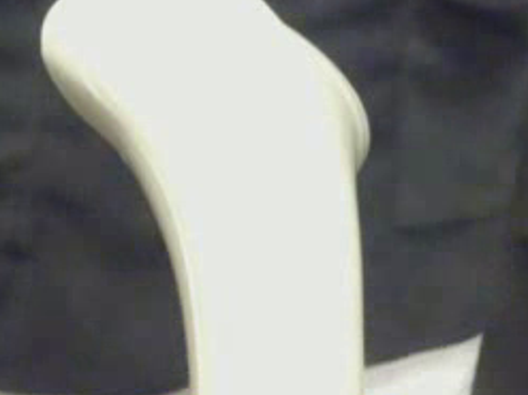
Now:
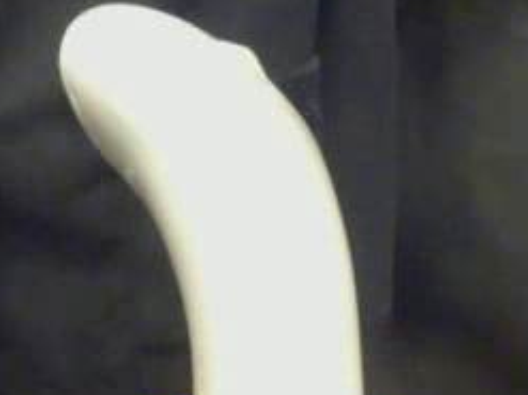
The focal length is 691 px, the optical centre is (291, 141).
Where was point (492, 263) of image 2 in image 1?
out of view
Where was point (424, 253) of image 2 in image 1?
out of view
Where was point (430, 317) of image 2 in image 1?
out of view
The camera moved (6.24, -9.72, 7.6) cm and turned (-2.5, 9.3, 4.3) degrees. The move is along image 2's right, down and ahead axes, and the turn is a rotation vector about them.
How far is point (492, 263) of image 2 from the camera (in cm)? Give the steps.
Same point in image 1: out of view, so can't triangulate
Depth by eye: about 52.1 cm
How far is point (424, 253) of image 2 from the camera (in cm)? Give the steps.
Same point in image 1: out of view, so can't triangulate
Depth by eye: about 56.7 cm
